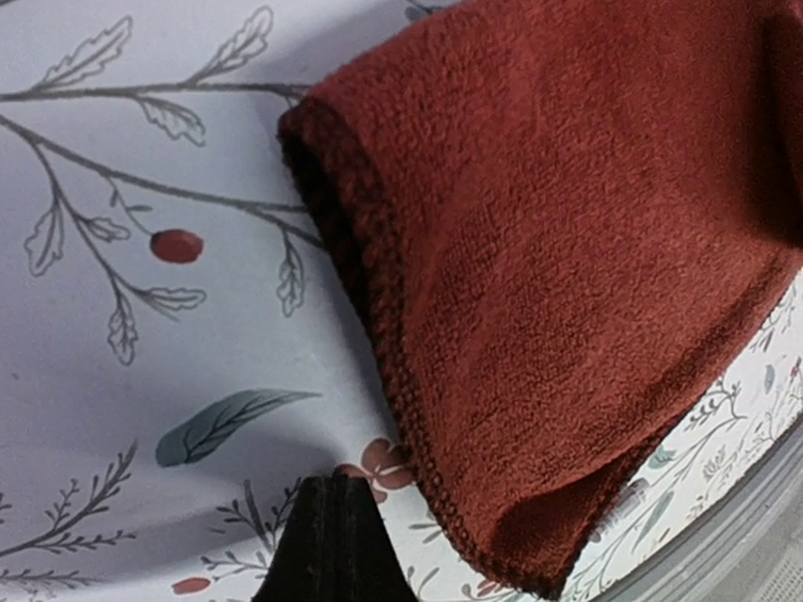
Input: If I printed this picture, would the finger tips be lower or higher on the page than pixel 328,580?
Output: higher
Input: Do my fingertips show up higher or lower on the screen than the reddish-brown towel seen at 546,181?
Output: lower
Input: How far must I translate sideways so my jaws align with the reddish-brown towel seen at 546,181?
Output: 1.6 inches right
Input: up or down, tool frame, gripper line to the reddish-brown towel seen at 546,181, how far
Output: 2.4 inches up
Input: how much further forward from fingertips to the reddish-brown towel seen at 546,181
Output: 0.9 inches
